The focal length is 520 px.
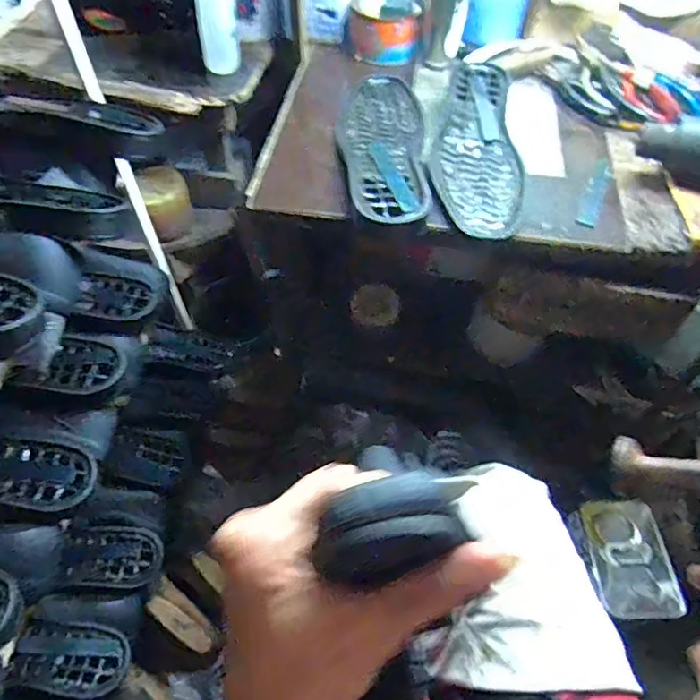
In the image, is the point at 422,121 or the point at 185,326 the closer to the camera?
the point at 422,121

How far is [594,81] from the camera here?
0.678m

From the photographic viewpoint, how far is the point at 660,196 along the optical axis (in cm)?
57.4

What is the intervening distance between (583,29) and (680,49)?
13.0cm

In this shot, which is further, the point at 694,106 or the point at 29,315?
the point at 694,106

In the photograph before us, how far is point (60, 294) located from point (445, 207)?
386 millimetres

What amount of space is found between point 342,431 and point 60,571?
0.528m

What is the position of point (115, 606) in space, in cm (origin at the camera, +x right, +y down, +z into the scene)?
(-31.7, 34.6, 70.3)

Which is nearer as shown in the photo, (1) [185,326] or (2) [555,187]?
(2) [555,187]

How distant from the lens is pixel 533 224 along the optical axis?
1.766 ft

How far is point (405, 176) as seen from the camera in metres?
0.550

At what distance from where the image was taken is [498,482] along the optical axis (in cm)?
54.0

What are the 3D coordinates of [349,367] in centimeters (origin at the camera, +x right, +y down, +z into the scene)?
(-0.1, 3.5, 103.5)

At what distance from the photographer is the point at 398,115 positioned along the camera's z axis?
644 mm

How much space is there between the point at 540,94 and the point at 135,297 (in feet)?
2.023

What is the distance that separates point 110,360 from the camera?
2.069ft

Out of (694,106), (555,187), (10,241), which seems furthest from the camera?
(694,106)

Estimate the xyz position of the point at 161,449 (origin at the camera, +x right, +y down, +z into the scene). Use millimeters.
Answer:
(-300, 159, 828)

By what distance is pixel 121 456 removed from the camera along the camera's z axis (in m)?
0.799

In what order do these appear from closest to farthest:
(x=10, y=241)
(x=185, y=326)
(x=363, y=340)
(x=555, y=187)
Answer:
(x=10, y=241)
(x=555, y=187)
(x=185, y=326)
(x=363, y=340)

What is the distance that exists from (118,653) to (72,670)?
5.2 centimetres

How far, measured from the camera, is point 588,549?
741 mm

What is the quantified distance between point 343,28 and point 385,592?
2.491ft
